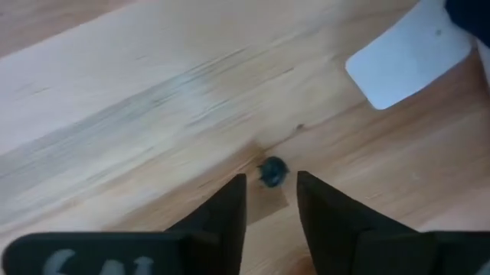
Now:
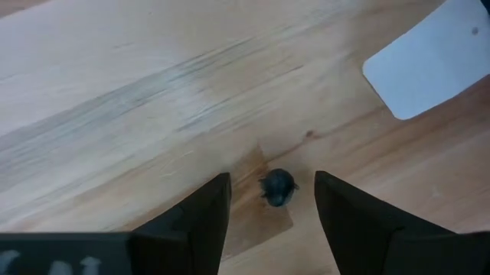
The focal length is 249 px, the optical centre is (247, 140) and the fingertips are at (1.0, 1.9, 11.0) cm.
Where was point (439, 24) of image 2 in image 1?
[409, 28]
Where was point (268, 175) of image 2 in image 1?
[264, 161]
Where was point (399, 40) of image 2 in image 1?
[375, 42]
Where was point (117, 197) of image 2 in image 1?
[139, 182]
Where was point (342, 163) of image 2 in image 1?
[329, 150]
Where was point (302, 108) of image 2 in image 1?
[293, 105]
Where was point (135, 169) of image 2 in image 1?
[154, 159]
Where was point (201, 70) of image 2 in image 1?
[206, 75]
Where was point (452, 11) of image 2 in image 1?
[418, 16]
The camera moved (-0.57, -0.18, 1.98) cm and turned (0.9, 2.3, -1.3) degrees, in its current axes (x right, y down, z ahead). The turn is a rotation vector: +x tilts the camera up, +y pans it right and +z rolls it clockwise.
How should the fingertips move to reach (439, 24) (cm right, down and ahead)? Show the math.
Same point in image 1: (409, 28)
Lens distortion: small
Without the rotation = (409, 28) rotated by (-0.9, -2.3, 1.3) degrees = (396, 39)
Disparity in x = 396 - 439 = -43 px
Pixels from centre = 396 - 247 = 149 px
Depth = (focal length · move right - pixels from centre · move ahead) / disparity = (249 · (-0.57) - 149 · 1.98) / (-43) = (-141.93 - 295.02) / (-43) = -436.95 / (-43) = 10.2 cm
Right of the camera = (x - centre x) · depth / focal length = (439 - 247) · 10.2 / 249 = 7.9 cm
Down from the camera = (y - centre y) · depth / focal length = (24 - 140) · 10.2 / 249 = -4.8 cm
From the fingertips = (right, down, depth) - fingertips = (7.9, -4.8, 10.2) - (1.0, 1.9, 11.0) = (6.9, -6.7, -0.8) cm
Would closing now pinch that exact spot? no
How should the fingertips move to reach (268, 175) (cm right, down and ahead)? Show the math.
Same point in image 1: (264, 161)
Lens distortion: small
Without the rotation = (264, 161) rotated by (-0.9, -2.3, 1.3) degrees = (253, 165)
Disparity in x = 253 - 268 = -15 px
Pixels from centre = 253 - 247 = 6 px
Depth = (focal length · move right - pixels from centre · move ahead) / disparity = (249 · (-0.57) - 6 · 1.98) / (-15) = (-141.93 - 11.88) / (-15) = -153.81 / (-15) = 10.3 cm
Right of the camera = (x - centre x) · depth / focal length = (268 - 247) · 10.3 / 249 = 0.9 cm
Down from the camera = (y - centre y) · depth / focal length = (175 - 140) · 10.3 / 249 = 1.4 cm
From the fingertips = (right, down, depth) - fingertips = (0.9, 1.4, 10.3) - (1.0, 1.9, 11.0) = (-0.1, -0.5, -0.7) cm
Would closing now pinch that exact spot? yes
